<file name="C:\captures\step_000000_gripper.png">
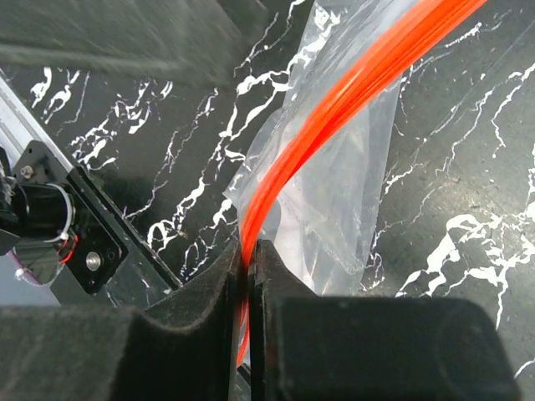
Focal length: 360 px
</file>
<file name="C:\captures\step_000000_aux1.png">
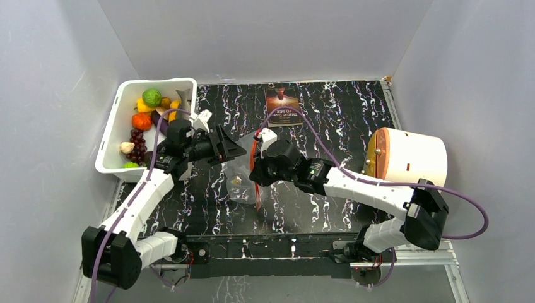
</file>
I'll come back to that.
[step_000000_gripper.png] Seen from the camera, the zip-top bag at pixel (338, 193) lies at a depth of 295 millimetres.
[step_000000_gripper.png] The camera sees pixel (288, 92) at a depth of 319 millimetres.
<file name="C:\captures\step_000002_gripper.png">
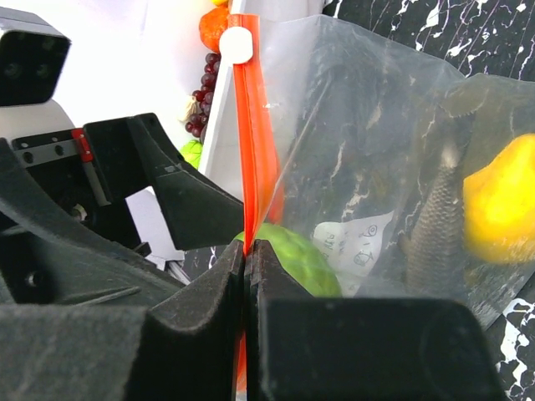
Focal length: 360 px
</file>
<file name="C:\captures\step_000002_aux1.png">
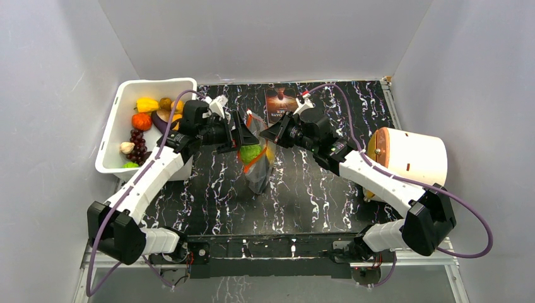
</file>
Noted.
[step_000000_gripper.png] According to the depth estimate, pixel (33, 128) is 444 millimetres from the camera.
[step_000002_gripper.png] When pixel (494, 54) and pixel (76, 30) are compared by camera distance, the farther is pixel (76, 30).
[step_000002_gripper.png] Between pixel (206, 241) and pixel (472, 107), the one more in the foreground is pixel (206, 241).
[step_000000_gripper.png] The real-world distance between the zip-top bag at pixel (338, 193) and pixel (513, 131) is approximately 130 millimetres.
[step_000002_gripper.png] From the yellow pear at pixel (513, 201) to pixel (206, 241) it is 210 millimetres.
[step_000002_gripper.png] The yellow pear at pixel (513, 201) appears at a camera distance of 241 millimetres.
